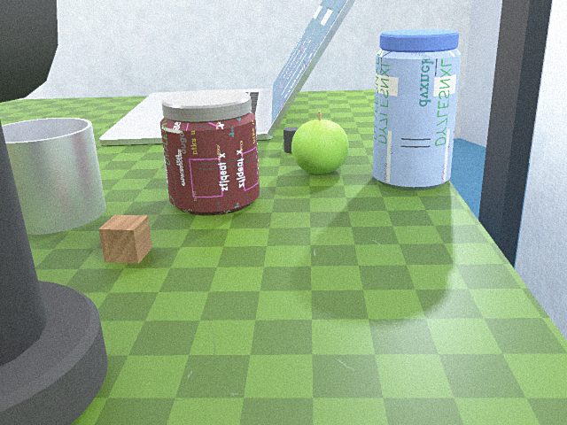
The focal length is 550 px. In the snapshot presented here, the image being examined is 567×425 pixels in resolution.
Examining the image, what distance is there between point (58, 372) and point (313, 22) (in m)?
0.802

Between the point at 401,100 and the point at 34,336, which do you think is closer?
the point at 34,336

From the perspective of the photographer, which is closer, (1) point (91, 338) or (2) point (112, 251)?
(1) point (91, 338)

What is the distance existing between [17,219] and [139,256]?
167 millimetres

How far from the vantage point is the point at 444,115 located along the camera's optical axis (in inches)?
20.09

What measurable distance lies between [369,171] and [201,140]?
214 mm

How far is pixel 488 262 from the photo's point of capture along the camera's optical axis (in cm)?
39.8

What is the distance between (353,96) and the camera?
100.8 cm

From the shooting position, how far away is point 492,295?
356mm

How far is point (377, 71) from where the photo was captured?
52.1 centimetres

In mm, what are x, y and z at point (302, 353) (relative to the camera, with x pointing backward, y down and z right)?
(-307, 79, 11)

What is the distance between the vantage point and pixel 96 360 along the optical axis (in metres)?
0.274

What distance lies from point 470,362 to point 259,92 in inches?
31.08

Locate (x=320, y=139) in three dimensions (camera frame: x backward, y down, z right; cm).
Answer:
(-56.3, -7.5, 3.8)

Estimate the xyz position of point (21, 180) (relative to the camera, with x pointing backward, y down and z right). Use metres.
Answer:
(-0.453, -0.027, -0.217)

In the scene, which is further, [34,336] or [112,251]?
[112,251]

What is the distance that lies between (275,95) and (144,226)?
1.651ft

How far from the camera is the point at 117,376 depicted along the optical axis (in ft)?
0.964

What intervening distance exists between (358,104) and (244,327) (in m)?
0.676

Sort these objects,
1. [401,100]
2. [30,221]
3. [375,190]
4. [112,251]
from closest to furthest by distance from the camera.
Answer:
1. [112,251]
2. [30,221]
3. [401,100]
4. [375,190]

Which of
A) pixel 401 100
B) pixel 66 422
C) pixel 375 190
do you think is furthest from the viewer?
pixel 375 190

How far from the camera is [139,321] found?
0.342 meters

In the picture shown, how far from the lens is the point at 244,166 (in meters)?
0.491
